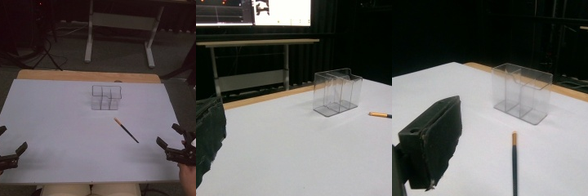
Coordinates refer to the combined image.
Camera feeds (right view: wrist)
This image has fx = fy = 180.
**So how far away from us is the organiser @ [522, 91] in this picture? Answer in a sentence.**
In camera coordinates, the organiser @ [522, 91] has a depth of 37 centimetres.

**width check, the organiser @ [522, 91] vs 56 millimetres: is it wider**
yep

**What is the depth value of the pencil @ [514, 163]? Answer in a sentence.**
Looking through the camera, the pencil @ [514, 163] is about 29 centimetres away.

